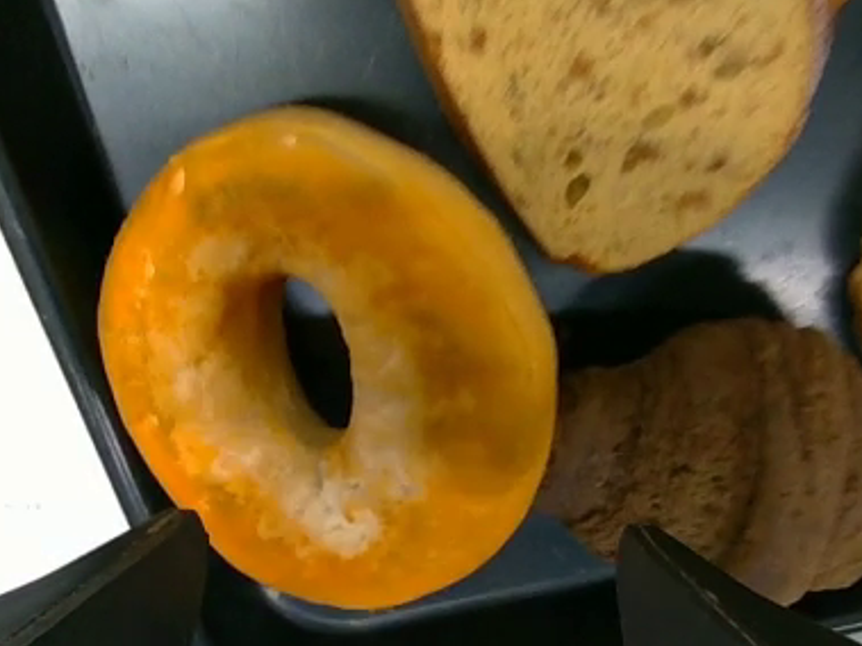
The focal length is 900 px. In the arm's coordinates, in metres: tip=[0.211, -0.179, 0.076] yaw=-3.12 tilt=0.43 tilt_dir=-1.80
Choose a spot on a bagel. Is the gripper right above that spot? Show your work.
Bagel: pixel (374, 512)
Going straight down, the gripper lands at: (398, 481)
Gap right in the image ≈ -0.004 m
Gap up in the image ≈ -0.008 m
Image right, in the arm's axes = (cos(yaw), sin(yaw)) = (cos(-3.12), sin(-3.12)) = (-1.000, -0.022)
Image up, in the arm's axes = (-sin(yaw), cos(yaw)) = (0.022, -1.000)
Move = gap right × image right + gap up × image up = -0.004 × (-1.000, -0.022) + (-0.008) × (0.022, -1.000) = (0.004, 0.008) m
Goal = tip + move = (0.211, -0.179) + (0.004, 0.008) = (0.215, -0.171) m
Length of the move = √(0.004² + 0.008²) = 0.009 m
Lined up (within 0.02 m)? 0.009 < 0.02, so yes
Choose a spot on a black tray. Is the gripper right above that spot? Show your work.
Black tray: pixel (105, 19)
Going straight down, the gripper lands at: (398, 481)
Gap right in the image ≈ -0.051 m
Gap up in the image ≈ 0.077 m
Image right, in the arm's axes = (cos(yaw), sin(yaw)) = (cos(-3.12), sin(-3.12)) = (-1.000, -0.022)
Image up, in the arm's axes = (-sin(yaw), cos(yaw)) = (0.022, -1.000)
Move = gap right × image right + gap up × image up = -0.051 × (-1.000, -0.022) + 0.077 × (0.022, -1.000) = (0.053, -0.076) m
Goal = tip + move = (0.211, -0.179) + (0.053, -0.076) = (0.264, -0.255) m
Length of the move = √(0.053² + (-0.076)²) = 0.093 m
Lined up (within 0.02 m)? 0.093 ≥ 0.02, so no
